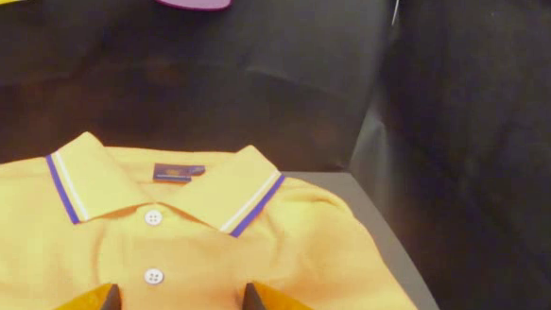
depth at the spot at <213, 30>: 0.486 metres
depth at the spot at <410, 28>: 0.466 metres
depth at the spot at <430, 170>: 0.486 metres
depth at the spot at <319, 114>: 0.592 metres
